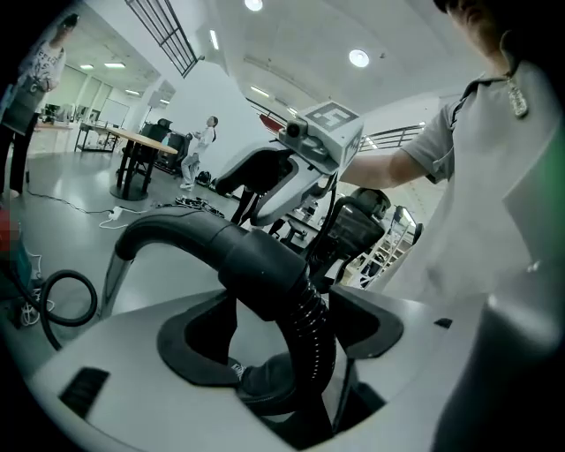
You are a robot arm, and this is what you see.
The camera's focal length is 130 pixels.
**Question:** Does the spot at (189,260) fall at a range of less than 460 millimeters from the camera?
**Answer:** Nope.

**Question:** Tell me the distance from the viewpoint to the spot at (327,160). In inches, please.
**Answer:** 5.9 inches.

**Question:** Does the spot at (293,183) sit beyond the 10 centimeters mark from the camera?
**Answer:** Yep.

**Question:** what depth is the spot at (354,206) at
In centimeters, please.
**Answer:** 74.8 centimeters.

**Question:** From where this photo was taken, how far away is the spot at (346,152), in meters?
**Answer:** 0.138 meters.

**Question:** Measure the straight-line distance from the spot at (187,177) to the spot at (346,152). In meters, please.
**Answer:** 3.781 meters.

